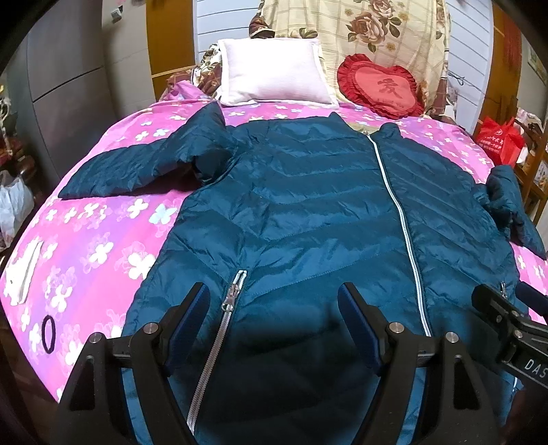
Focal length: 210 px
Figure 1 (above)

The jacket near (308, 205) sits 23.3cm from the camera.
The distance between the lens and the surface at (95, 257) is 20.2cm.
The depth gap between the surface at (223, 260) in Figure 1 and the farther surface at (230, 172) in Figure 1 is 7.8cm.
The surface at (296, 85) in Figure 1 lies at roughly 60.1cm from the camera.
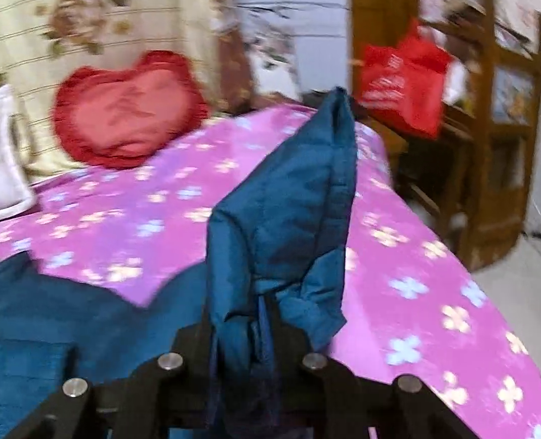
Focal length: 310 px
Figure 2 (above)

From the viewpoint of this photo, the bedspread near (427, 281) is 36.4cm away.
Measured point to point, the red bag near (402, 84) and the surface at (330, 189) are 86.2cm apart.
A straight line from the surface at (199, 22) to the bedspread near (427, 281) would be 74.1cm long.
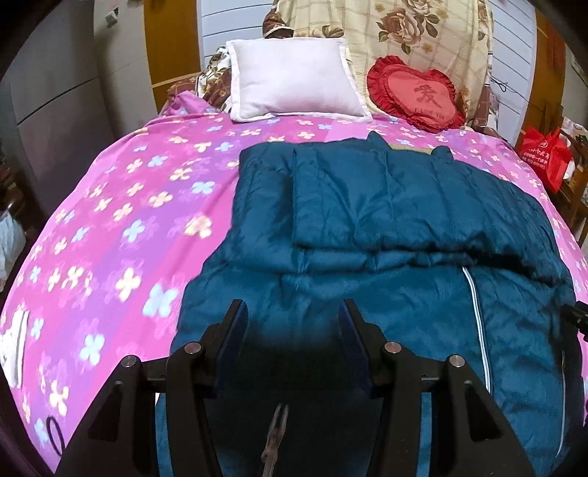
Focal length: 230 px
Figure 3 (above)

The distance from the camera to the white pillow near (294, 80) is 51.2cm.
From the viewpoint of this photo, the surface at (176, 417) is 4.2cm away.
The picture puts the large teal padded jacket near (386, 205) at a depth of 19.0cm.
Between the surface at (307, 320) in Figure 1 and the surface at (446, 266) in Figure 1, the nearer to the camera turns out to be the surface at (307, 320) in Figure 1.
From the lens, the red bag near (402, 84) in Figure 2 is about 78.7cm away.
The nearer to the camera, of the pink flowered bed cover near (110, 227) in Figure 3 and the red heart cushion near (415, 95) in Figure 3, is the pink flowered bed cover.
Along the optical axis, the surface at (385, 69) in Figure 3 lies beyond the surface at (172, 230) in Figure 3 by 38.1cm.
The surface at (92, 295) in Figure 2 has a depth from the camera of 31.0cm.
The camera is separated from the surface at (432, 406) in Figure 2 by 5.5cm.
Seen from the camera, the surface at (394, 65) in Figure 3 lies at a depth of 61.9cm.
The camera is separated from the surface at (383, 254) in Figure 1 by 18.8cm.
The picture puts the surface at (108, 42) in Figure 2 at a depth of 67.5cm.
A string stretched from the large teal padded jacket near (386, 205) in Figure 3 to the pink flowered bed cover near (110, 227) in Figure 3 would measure 37.1cm.
